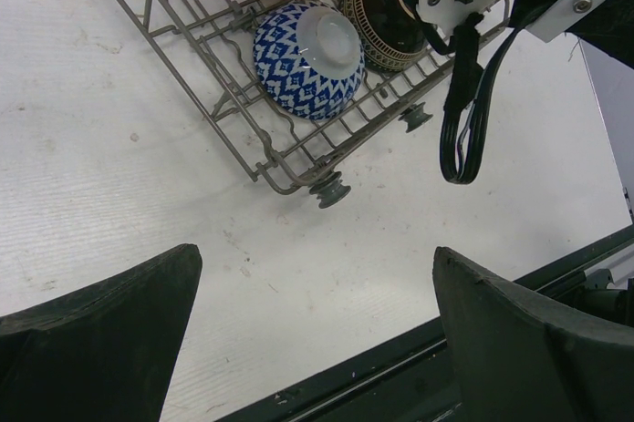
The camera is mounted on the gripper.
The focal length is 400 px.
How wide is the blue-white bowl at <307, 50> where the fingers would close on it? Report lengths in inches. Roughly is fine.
It measures about 4 inches.

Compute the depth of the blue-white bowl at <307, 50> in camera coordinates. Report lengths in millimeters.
It's roughly 345 millimeters from the lens.

